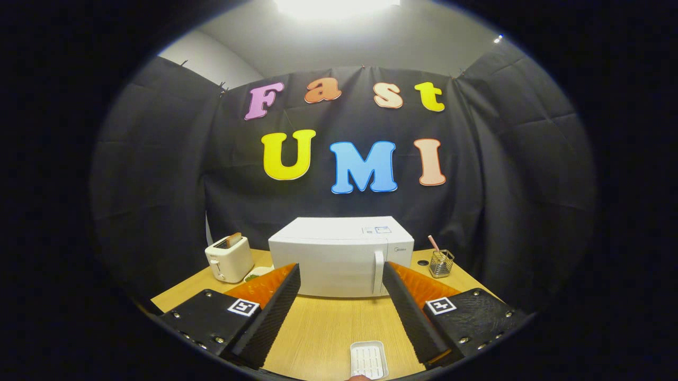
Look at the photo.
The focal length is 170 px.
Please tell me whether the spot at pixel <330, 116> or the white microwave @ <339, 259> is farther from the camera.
the spot at pixel <330, 116>
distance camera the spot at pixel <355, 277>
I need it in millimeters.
around 443 mm
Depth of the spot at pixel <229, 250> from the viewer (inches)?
around 20.6 in
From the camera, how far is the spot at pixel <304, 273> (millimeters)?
around 449 mm
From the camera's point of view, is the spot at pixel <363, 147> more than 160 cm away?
no
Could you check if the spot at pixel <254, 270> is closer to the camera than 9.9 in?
no
